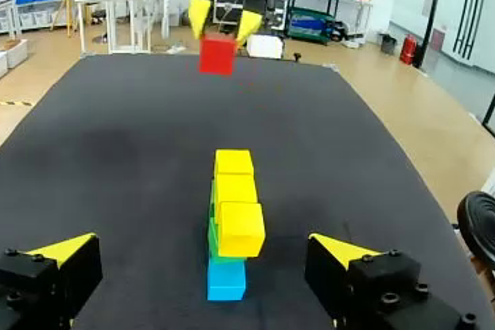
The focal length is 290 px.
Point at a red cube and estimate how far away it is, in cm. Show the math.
Pixel: (219, 46)
Edges: (215, 74), (219, 34)
Apparent size = sqrt((219 - 215)^2 + (74 - 34)^2) = 40 px
Real size: about 3.5 cm
Distance = focal length * real size / apparent size = 290 * 3.5 / 40 = 25.4 cm
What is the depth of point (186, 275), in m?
0.246
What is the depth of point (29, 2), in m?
3.460
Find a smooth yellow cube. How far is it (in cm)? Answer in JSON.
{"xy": [242, 226], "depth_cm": 19.2}
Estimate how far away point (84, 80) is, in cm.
56.5
